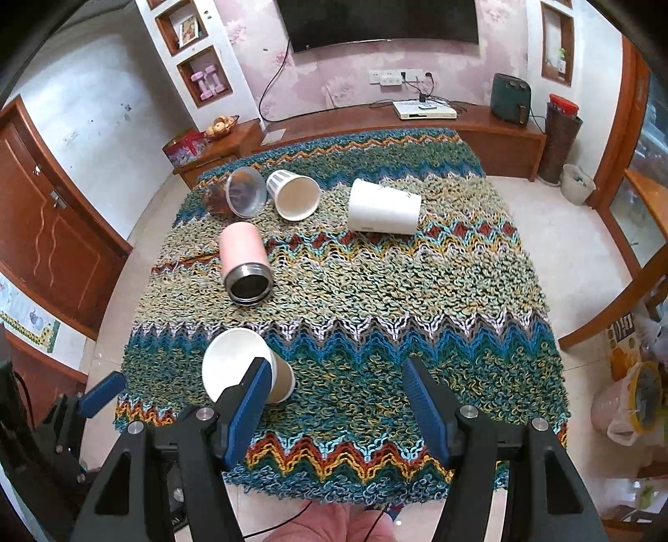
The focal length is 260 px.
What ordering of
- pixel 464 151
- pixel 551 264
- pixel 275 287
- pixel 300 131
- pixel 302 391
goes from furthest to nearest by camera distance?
pixel 300 131, pixel 551 264, pixel 464 151, pixel 275 287, pixel 302 391

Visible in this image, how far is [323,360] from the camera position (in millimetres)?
275

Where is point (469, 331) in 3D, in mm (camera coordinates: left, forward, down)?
(-144, 255, 40)

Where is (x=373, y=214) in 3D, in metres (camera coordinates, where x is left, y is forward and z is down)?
(-0.042, 0.299, -0.097)

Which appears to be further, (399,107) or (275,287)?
(399,107)

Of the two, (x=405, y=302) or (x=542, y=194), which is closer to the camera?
(x=405, y=302)

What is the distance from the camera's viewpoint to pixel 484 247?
0.301 metres

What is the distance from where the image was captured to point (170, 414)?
275mm

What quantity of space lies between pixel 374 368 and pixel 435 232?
0.652 feet

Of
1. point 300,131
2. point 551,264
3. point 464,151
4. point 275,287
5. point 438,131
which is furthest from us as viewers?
point 300,131

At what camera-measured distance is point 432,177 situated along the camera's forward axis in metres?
0.383

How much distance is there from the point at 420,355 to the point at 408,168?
0.332m

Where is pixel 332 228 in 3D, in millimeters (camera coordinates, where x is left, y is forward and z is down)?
(8, 370, -97)

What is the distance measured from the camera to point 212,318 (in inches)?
13.18

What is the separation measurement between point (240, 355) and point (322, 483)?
0.154 m

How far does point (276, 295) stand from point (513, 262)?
319mm

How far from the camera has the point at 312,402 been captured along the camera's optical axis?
253 millimetres

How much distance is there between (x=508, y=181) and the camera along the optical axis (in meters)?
1.244

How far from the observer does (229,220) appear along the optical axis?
1.436 ft

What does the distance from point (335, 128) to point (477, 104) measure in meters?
1.008

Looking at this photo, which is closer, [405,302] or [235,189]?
[405,302]

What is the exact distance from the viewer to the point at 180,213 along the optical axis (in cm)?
50.5

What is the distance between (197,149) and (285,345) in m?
1.436
